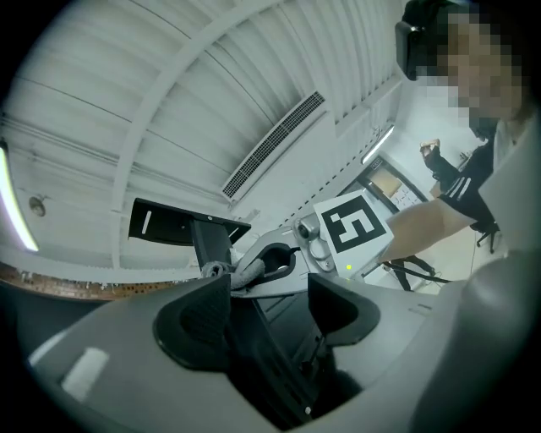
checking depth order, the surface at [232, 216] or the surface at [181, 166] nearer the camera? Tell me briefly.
The surface at [181, 166], I think.

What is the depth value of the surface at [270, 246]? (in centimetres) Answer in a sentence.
Its depth is about 17.6 cm.

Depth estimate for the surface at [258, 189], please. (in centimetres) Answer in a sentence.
It's about 147.1 cm away.

